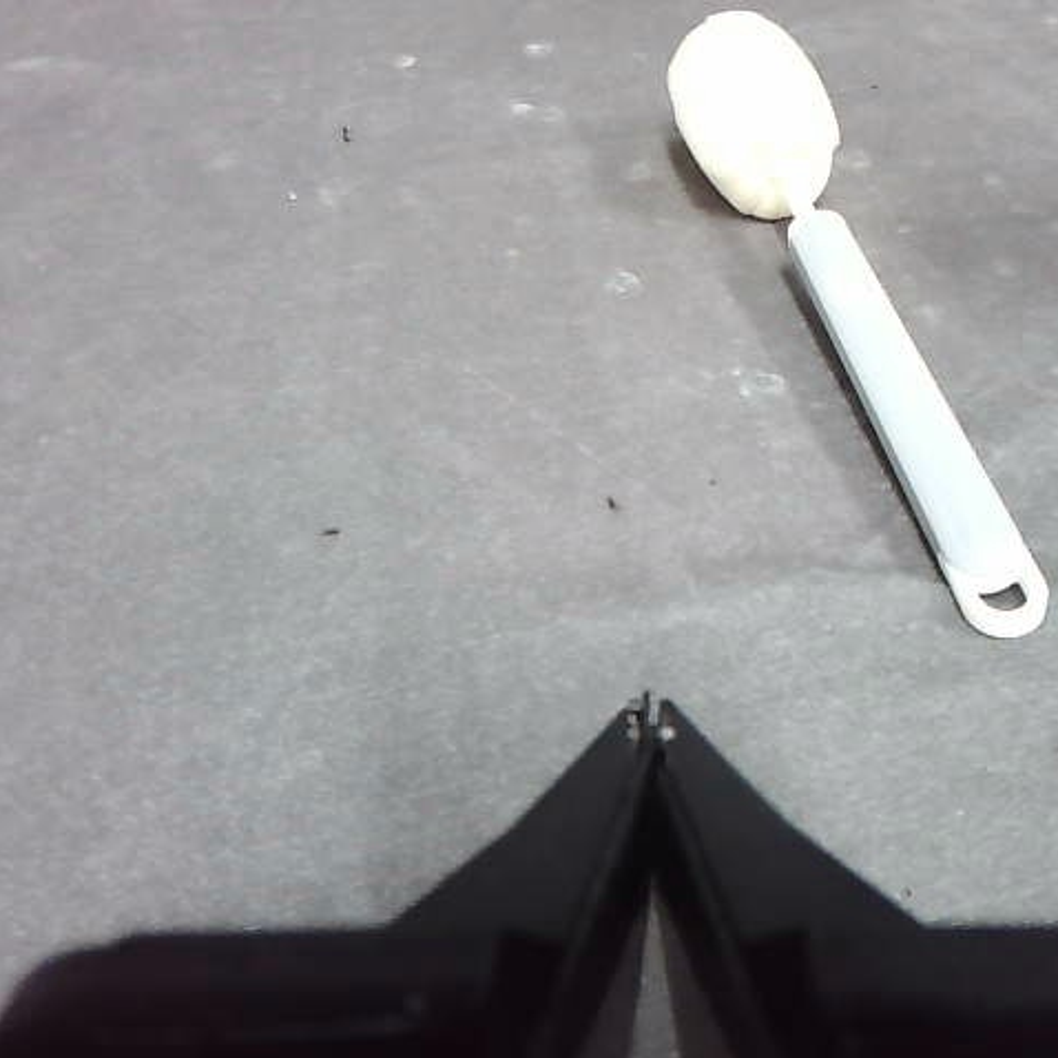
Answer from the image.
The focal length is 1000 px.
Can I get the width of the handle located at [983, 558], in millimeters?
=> 19 mm
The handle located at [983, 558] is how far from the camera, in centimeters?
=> 23.6 cm
